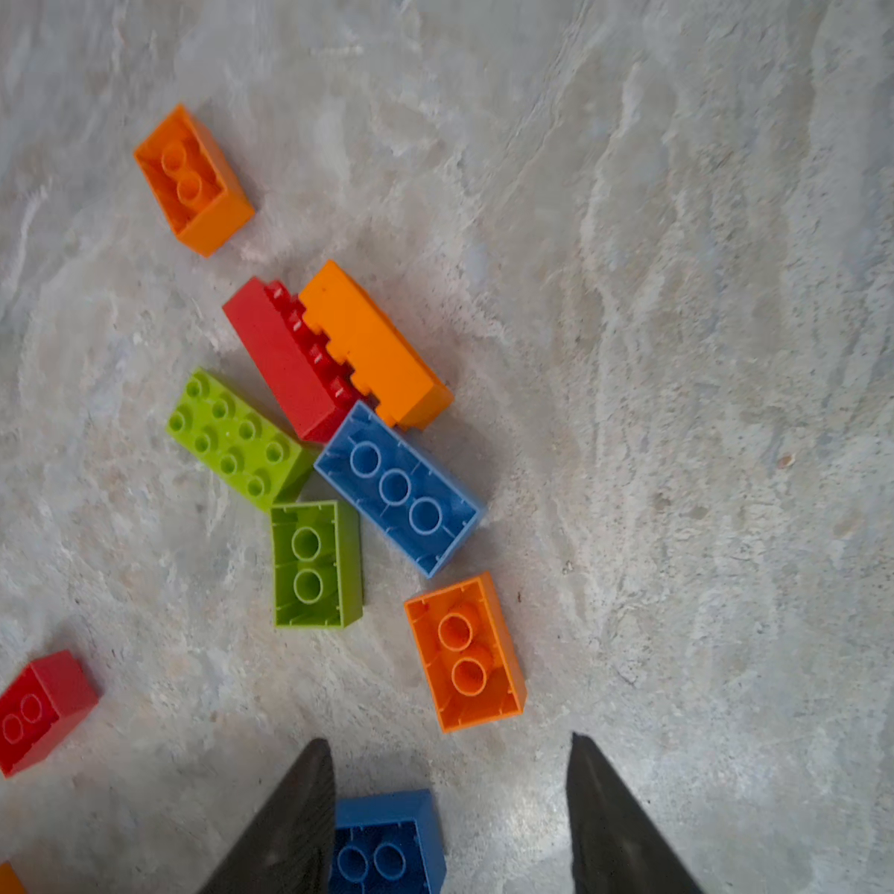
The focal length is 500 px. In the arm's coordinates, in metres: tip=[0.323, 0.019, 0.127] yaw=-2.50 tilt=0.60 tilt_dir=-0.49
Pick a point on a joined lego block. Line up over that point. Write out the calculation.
Joined lego block: at (457, 619)
Spot straight below the gripper: (526, 628)
Offset right in the image: about -0.025 m
Offset up in the image: about 0.005 m
Image right, in the arm's axes = (cos(yaw), sin(yaw)) = (cos(-2.50), sin(-2.50)) = (-0.801, -0.598)
Image up, in the arm's axes = (-sin(yaw), cos(yaw)) = (0.598, -0.801)
Move = offset right * image right + offset up * image up = -0.025 * (-0.801, -0.598) + 0.005 * (0.598, -0.801) = (0.023, 0.011) m
Target = tip + move = (0.323, 0.019) + (0.023, 0.011) = (0.346, 0.030) m
Distance to move = sqrt(0.023^2 + 0.011^2) = 0.025 m
Lined up before the move (within 0.02 m)? 0.025 >= 0.02, so no
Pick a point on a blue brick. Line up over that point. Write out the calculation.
Blue brick: at (387, 479)
Spot straight below the gripper: (526, 628)
Offset right in the image: about -0.050 m
Offset up in the image: about 0.055 m
Image right, in the arm's axes = (cos(yaw), sin(yaw)) = (cos(-2.50), sin(-2.50)) = (-0.801, -0.598)
Image up, in the arm's axes = (-sin(yaw), cos(yaw)) = (0.598, -0.801)
Move = offset right * image right + offset up * image up = -0.050 * (-0.801, -0.598) + 0.055 * (0.598, -0.801) = (0.073, -0.014) m
Target = tip + move = (0.323, 0.019) + (0.073, -0.014) = (0.396, 0.005) m
Distance to move = sqrt(0.073^2 + (-0.014)^2) = 0.074 m
Lined up before the move (within 0.02 m)? 0.074 >= 0.02, so no
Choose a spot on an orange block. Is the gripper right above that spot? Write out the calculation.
Orange block: at (368, 343)
Spot straight below the gripper: (526, 628)
Offset right in the image: about -0.054 m
Offset up in the image: about 0.103 m
Image right, in the arm's axes = (cos(yaw), sin(yaw)) = (cos(-2.50), sin(-2.50)) = (-0.801, -0.598)
Image up, in the arm's axes = (-sin(yaw), cos(yaw)) = (0.598, -0.801)
Move = offset right * image right + offset up * image up = -0.054 * (-0.801, -0.598) + 0.103 * (0.598, -0.801) = (0.105, -0.050) m
Target = tip + move = (0.323, 0.019) + (0.105, -0.050) = (0.428, -0.031) m
Distance to move = sqrt(0.105^2 + (-0.050)^2) = 0.116 m
Lined up (within 0.02 m)? 0.116 >= 0.02, so no
